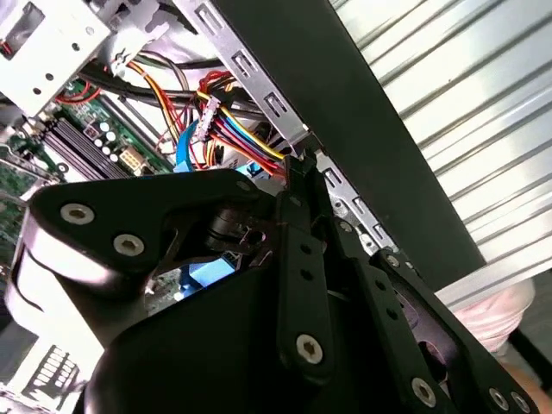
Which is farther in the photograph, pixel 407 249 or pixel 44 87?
pixel 407 249

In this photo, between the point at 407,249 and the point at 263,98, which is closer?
the point at 263,98

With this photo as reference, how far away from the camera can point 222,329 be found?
6.8cm

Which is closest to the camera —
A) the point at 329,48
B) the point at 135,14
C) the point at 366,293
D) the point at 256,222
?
the point at 366,293

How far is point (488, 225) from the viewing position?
400mm

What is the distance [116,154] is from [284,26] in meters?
0.243

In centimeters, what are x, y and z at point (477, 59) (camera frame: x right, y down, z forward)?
(18.3, -13.2, 30.5)

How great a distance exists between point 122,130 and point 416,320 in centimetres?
29.9

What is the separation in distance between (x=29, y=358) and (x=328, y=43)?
437mm

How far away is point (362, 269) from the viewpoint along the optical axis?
0.098 metres

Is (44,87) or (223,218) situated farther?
(44,87)

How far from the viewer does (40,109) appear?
0.528 feet

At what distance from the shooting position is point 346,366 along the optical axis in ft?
0.239

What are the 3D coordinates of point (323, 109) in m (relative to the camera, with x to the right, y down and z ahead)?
(0.022, -0.043, 0.153)

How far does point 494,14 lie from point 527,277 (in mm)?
329

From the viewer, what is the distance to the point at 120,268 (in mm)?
66

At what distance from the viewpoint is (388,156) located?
16.5cm

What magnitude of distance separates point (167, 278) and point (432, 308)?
1.173ft

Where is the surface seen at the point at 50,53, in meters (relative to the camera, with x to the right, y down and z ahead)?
(-0.099, -0.067, 0.148)

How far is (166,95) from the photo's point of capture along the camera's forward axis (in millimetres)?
248

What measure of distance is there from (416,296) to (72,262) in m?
0.097

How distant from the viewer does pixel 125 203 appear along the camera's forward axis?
0.262 feet

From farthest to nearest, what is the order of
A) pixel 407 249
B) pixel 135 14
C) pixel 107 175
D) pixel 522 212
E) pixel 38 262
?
pixel 522 212 > pixel 107 175 > pixel 135 14 > pixel 407 249 > pixel 38 262
